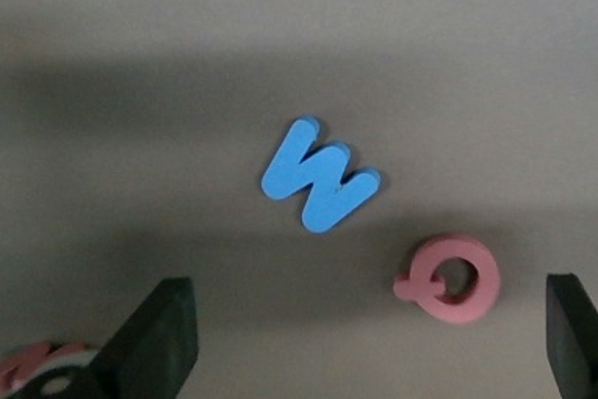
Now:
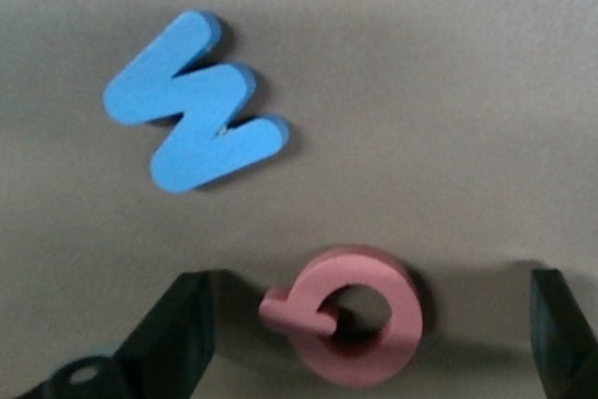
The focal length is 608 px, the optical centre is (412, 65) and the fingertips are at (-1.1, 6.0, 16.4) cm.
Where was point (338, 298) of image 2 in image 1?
[441, 268]
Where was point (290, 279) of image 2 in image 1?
[407, 265]
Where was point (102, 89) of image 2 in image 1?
[259, 182]
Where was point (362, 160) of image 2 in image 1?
[430, 179]
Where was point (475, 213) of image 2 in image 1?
[514, 193]
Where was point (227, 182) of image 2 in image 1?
[351, 216]
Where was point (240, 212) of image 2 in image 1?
[363, 232]
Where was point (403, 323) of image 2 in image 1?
[487, 277]
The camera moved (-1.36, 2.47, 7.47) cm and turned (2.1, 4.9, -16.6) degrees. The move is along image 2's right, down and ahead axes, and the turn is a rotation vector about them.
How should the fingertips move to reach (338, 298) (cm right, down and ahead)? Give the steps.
Same point in image 1: (441, 268)
Lens distortion: small
Corrected for the turn = (441, 268) rotated by (-2.1, -4.9, 16.6) degrees = (326, 286)
Disparity in x = 326 − 338 = -12 px
Pixels from centre = 326 − 412 = -86 px
Depth = (focal length × move right − pixels from centre × move ahead) / disparity = (608 × (-1.36) − (-86) × 7.47) / (-12) = (-826.88 − (-642.42)) / (-12) = -184.46 / (-12) = 15.4 cm
Right of the camera = (x − centre x) × depth / focal length = (338 − 412) × 15.4 / 608 = -1.9 cm
Down from the camera = (y − centre y) × depth / focal length = (298 − 65) × 15.4 / 608 = 5.9 cm
From the fingertips = (right, down, depth) − fingertips = (-1.9, 5.9, 15.4) − (-1.1, 6.0, 16.4) = (-0.8, -0.1, -1.0) cm
Would the fingertips close on that exact spot? yes
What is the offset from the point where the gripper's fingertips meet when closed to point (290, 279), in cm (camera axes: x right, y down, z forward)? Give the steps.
Same point in image 1: (407, 265)
Lens distortion: small
Corrected for the turn = (407, 265) rotated by (-2.1, -4.9, 16.6) degrees = (294, 274)
Disparity in y = 274 − 279 = -5 px, too small to triangulate
Depth ≈ 15.0 cm
Right of the camera = (x − centre x) × depth / focal length = (290 − 412) × 15.0 / 608 = -3.0 cm
Down from the camera = (y − centre y) × depth / focal length = (279 − 65) × 15.0 / 608 = 5.3 cm
From the fingertips = (right, down, depth) − fingertips = (-3.0, 5.3, 15.0) − (-1.1, 6.0, 16.4) = (-1.9, -0.7, -1.4) cm
Would the fingertips close on that exact spot? yes
